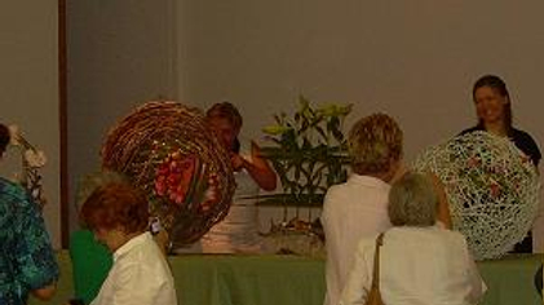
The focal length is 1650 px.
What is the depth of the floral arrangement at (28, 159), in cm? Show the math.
Edges: (21, 131), (41, 208)
Actual span ≈ 32.6 cm
Span in the image = √((41 - 21)² + (208 - 131)²) = 80 px
Distance = focal length · actual span / span in the image = 1650 · 32.6 / 80 = 672.4 cm
